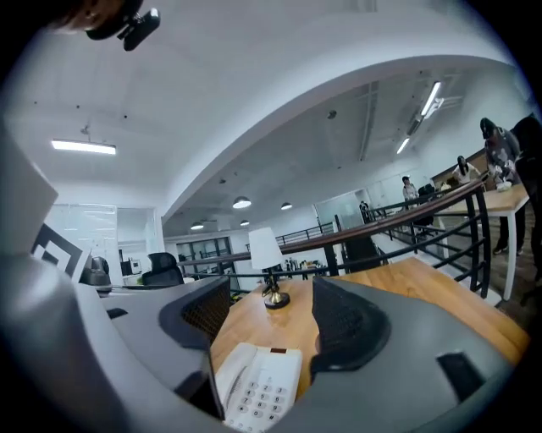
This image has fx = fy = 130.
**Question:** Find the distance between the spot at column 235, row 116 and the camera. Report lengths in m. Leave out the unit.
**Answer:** 1.35

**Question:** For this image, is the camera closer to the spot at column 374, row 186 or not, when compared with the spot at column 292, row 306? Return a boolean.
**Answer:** false

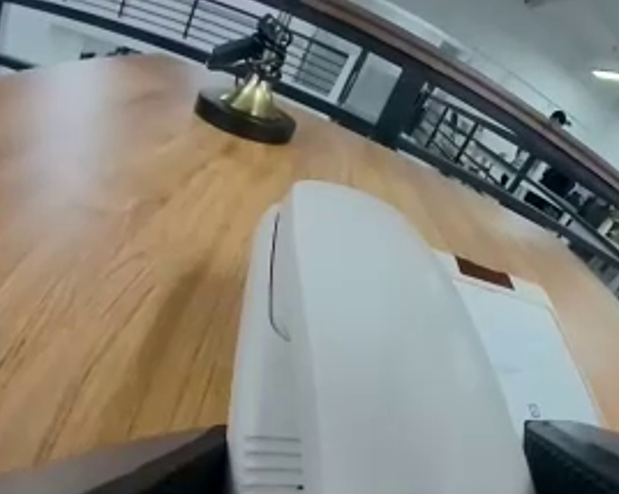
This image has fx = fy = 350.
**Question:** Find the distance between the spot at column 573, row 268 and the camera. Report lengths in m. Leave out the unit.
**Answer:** 0.55

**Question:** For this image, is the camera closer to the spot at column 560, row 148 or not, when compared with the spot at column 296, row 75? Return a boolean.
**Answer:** true

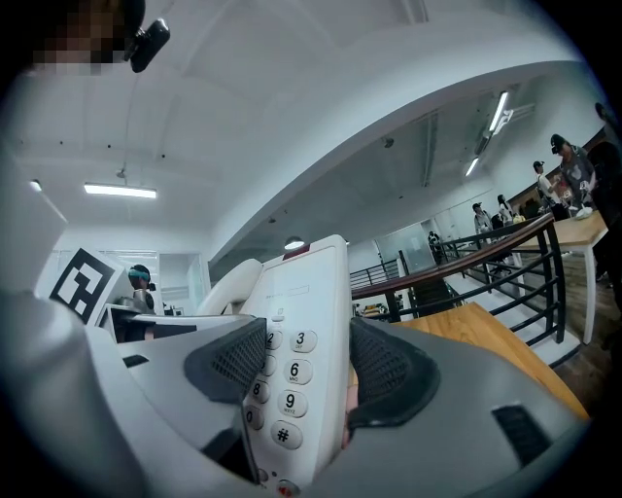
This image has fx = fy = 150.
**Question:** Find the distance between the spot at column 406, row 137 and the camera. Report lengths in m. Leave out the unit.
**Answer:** 2.59

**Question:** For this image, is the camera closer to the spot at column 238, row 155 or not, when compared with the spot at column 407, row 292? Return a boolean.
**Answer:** true

